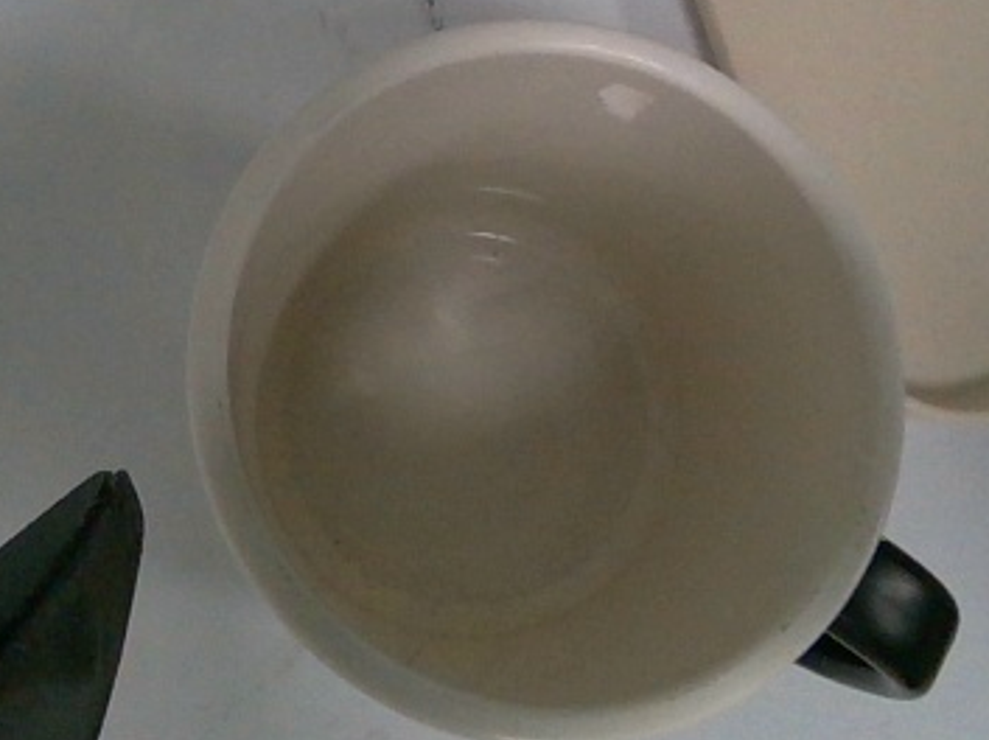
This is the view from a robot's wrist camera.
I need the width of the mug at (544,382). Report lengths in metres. Roughly 0.094 m
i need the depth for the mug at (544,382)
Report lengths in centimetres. Roughly 22.9 cm
